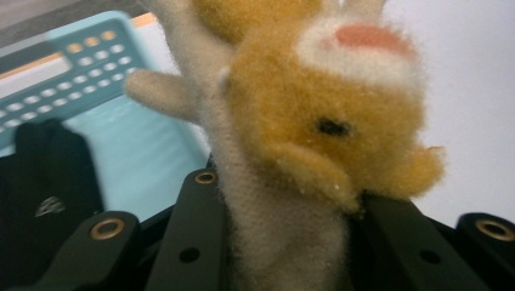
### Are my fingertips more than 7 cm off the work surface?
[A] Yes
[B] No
[A] Yes

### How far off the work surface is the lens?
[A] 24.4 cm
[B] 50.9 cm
[A] 24.4 cm

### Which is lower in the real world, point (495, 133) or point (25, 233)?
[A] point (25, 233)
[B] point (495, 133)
[B] point (495, 133)

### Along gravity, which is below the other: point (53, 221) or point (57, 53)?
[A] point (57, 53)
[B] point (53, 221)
[B] point (53, 221)

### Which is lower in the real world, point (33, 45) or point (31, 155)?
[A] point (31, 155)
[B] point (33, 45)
[A] point (31, 155)

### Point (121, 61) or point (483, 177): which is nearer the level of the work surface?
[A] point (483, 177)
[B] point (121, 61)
[A] point (483, 177)

